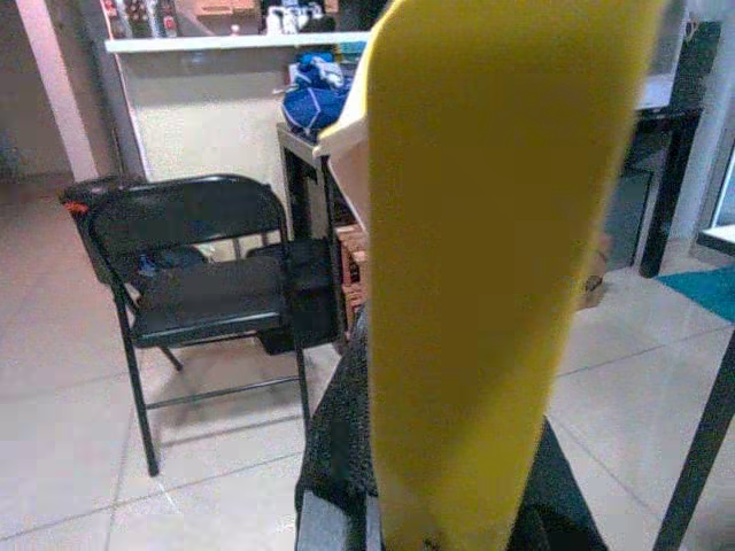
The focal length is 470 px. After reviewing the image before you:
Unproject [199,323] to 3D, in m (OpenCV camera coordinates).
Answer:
(-0.376, 0.106, 1.027)

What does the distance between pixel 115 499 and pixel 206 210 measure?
26.14 inches

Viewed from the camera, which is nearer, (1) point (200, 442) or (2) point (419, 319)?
(2) point (419, 319)

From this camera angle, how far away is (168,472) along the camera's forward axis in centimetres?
107.1

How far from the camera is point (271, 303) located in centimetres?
108.3

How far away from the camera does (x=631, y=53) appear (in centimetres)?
5.7

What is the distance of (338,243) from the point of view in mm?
1292

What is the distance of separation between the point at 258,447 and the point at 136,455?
29.5 centimetres

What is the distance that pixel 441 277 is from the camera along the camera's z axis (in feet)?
0.196

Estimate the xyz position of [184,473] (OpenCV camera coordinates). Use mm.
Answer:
(-427, 456, 1069)

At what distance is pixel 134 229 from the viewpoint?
0.952 meters

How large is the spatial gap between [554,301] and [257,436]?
121.0 centimetres

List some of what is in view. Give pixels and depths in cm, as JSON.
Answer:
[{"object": "yellow package", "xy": [482, 230], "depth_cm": 5.8}]

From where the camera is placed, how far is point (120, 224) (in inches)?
37.12

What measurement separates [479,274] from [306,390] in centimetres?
110.7

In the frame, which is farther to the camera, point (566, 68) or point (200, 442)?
point (200, 442)

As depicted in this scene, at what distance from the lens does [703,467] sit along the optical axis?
0.638 metres

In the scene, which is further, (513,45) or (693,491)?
(693,491)
